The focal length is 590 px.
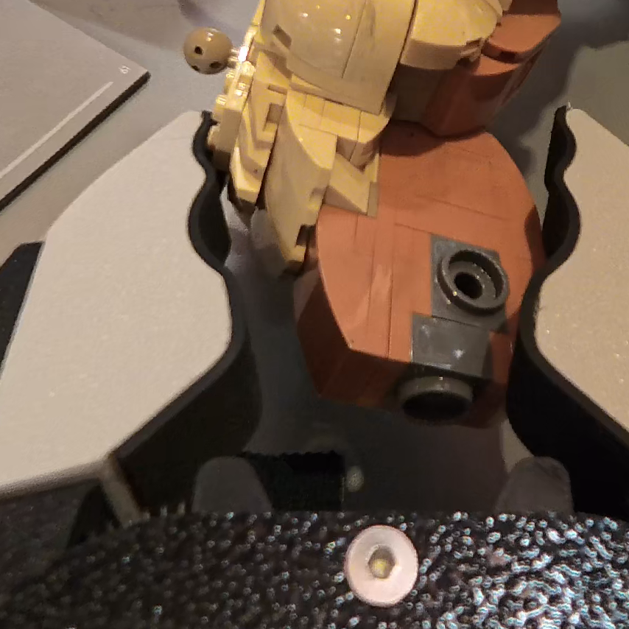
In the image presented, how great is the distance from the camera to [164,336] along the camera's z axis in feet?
0.260

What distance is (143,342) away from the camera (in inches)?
3.11

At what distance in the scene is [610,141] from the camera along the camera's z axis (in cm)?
10.1

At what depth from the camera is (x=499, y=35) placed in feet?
0.323

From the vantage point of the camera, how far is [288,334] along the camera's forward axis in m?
0.176

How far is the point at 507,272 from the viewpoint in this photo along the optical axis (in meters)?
0.099

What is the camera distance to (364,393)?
0.094 meters

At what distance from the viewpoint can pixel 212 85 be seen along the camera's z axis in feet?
0.651

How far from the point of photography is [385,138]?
0.106 metres
